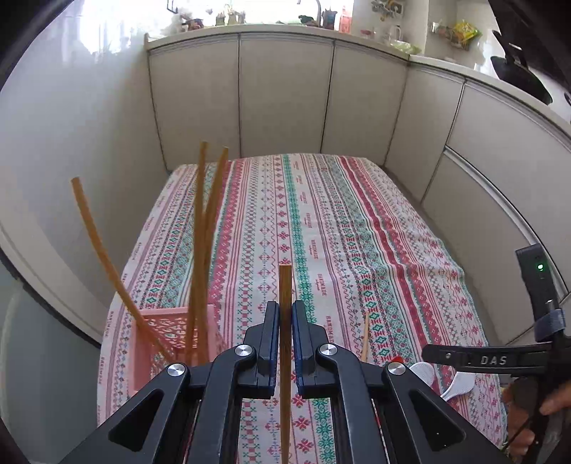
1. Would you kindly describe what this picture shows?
A black gripper reaches over a table covered with a script-patterned cloth, with a pink basket holding long wooden sticks on the left and a few white and red items on the right.
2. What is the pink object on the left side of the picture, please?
A pink perforated basket
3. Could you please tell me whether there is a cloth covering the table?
Yes, a cloth covers the table.
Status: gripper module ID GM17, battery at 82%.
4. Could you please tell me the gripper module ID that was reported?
The reported gripper module ID is GM17.
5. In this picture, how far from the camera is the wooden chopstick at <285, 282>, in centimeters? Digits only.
11.4
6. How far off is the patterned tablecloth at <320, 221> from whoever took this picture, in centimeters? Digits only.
41.1
